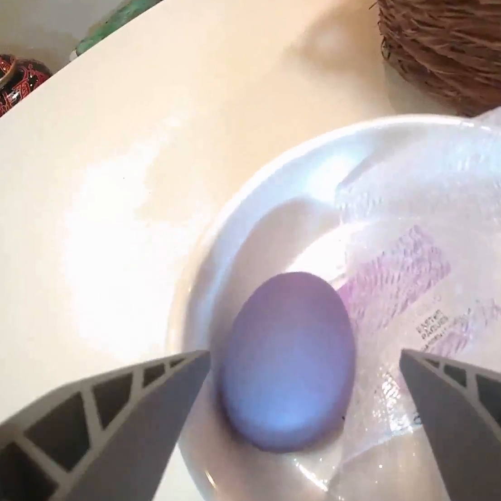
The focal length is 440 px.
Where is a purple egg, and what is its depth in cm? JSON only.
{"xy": [302, 327], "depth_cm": 12.9}
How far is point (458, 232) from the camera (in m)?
0.15
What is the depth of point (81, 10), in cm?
117.8
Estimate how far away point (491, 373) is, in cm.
9.5
